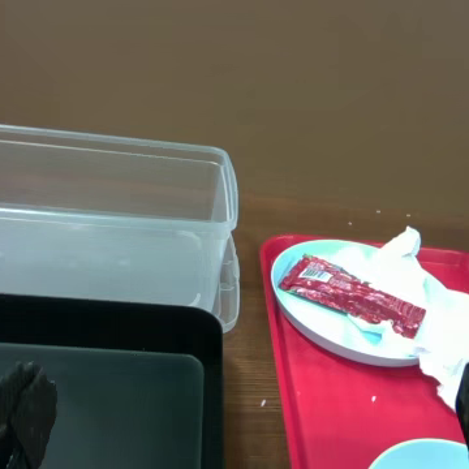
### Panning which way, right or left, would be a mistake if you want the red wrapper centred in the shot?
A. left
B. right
A

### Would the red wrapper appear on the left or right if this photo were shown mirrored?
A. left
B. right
A

